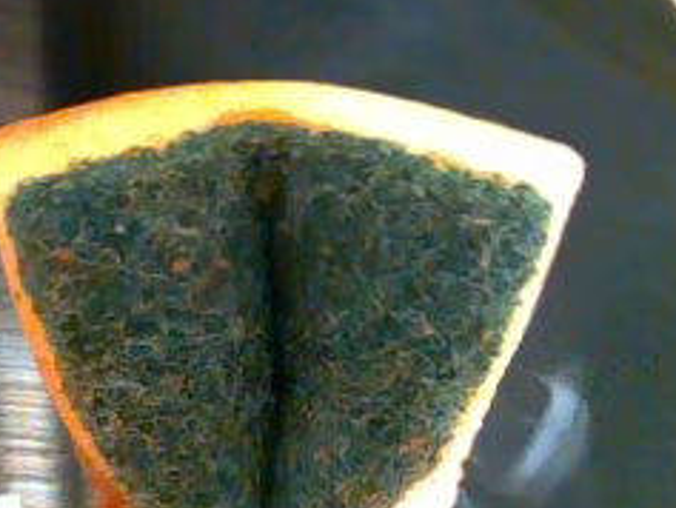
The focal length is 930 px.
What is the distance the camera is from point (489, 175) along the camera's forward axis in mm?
83

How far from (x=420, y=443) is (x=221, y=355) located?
0.02 metres

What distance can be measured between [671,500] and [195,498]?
17.1 centimetres

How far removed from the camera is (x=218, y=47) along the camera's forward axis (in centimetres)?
15.7

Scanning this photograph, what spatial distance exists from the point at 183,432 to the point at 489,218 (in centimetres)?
3.3

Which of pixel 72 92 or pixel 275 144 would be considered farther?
pixel 72 92

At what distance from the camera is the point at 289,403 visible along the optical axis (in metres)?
0.08

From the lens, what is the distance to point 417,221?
3.23 inches

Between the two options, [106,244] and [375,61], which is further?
[375,61]

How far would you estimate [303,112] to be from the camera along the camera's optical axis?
8.2cm

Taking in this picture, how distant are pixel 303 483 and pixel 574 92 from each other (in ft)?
0.41

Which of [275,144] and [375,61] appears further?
[375,61]

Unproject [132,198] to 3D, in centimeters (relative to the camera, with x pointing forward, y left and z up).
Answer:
(7.8, 1.8, 0.5)

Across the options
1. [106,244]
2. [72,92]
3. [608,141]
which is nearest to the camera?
[106,244]

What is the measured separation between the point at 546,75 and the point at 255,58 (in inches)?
2.34

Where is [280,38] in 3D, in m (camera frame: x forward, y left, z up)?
(0.161, 0.010, 0.038)

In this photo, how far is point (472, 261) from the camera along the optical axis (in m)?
0.08

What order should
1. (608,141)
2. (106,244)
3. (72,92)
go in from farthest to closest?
(608,141) → (72,92) → (106,244)

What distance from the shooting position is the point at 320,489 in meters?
0.08

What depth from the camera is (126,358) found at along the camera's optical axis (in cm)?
8.0

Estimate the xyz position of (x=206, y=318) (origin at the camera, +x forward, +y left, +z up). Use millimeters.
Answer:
(80, 12, -6)

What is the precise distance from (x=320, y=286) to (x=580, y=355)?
133 millimetres

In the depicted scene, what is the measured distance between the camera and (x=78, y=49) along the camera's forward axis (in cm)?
14.8
